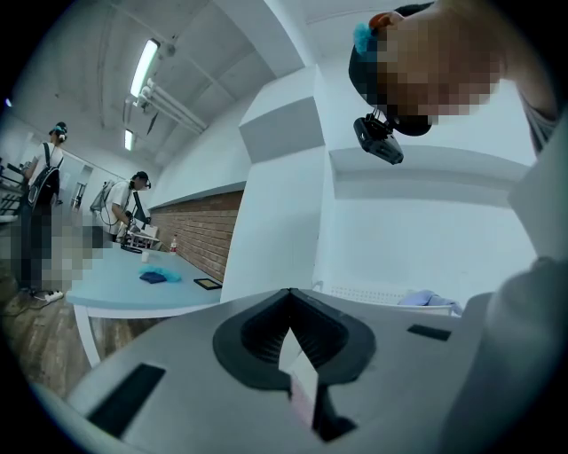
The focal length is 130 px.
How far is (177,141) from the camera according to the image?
7.907 feet

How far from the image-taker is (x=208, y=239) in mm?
1032

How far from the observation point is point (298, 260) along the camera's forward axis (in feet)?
1.323

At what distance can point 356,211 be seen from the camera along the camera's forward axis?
21.17 inches

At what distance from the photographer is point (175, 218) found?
1613 mm

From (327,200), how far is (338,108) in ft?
1.701

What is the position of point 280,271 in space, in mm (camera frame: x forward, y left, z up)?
(422, 18, -155)

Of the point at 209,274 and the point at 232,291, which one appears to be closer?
the point at 232,291

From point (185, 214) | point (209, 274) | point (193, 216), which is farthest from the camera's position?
point (185, 214)

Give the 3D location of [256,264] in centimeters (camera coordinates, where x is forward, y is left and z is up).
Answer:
(47.9, 10.9, -15.0)

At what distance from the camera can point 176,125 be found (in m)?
1.975

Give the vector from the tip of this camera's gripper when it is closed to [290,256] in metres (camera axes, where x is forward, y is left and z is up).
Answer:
(0.310, -0.006, -0.050)

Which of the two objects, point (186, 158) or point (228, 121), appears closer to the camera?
point (228, 121)

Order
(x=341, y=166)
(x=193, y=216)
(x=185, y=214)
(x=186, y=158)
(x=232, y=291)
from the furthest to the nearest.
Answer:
(x=186, y=158)
(x=185, y=214)
(x=193, y=216)
(x=341, y=166)
(x=232, y=291)

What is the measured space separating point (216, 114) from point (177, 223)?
192.9 centimetres

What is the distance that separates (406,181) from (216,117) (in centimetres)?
265.9

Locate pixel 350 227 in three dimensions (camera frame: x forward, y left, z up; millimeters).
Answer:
(534, -269, -13)

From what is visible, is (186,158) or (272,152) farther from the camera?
(186,158)

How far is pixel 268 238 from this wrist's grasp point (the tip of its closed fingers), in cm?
38.0

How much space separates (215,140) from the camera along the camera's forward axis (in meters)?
1.323

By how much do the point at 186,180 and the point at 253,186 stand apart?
1.382 metres

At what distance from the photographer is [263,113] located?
49.5 centimetres

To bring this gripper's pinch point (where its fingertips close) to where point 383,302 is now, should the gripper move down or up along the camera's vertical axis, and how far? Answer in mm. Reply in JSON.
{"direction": "down", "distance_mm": 225}

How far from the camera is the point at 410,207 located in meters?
0.427

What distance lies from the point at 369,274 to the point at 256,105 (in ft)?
3.207

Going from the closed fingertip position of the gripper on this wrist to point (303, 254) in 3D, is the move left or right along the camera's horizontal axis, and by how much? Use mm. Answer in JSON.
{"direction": "right", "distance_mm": 43}

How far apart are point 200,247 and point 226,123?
58.26 inches
